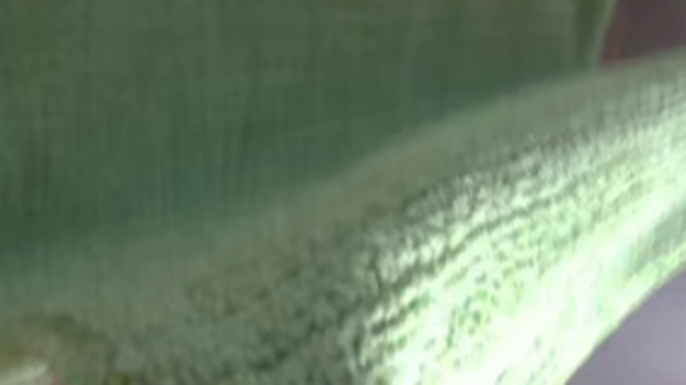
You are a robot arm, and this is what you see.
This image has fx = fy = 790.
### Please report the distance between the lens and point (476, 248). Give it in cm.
It's about 13.7 cm away.

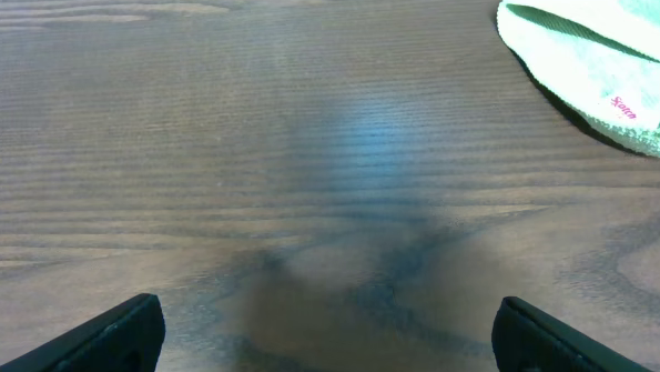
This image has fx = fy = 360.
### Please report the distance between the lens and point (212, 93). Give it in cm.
It's about 23.2 cm away.

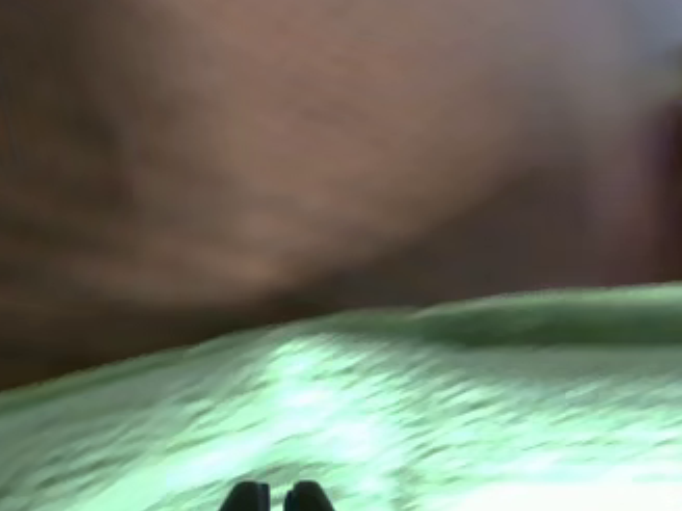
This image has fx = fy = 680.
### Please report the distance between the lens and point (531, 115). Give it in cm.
It's about 27.9 cm away.

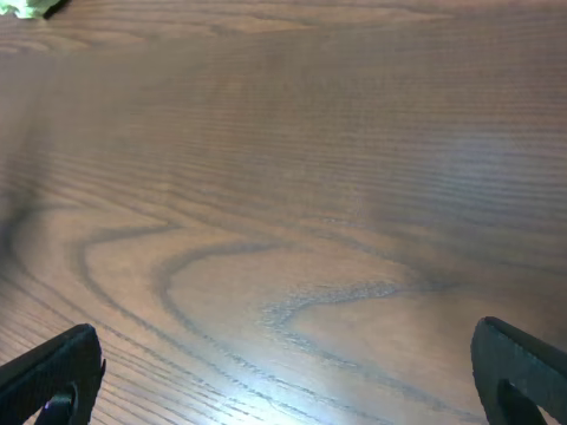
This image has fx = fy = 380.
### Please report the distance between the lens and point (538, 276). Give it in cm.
It's about 19.4 cm away.

